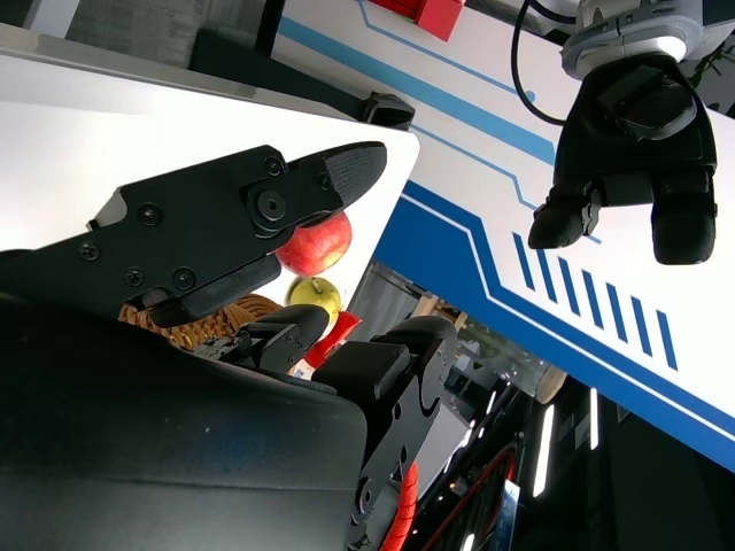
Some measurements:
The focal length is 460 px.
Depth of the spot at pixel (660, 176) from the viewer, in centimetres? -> about 26.8 cm
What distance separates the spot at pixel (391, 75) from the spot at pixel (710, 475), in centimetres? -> about 275.1 cm
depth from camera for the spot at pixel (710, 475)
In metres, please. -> about 2.430 m
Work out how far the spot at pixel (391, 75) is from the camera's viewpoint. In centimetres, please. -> about 101.8 cm
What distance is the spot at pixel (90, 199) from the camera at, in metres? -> about 0.234 m
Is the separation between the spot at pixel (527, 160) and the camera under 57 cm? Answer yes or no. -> no
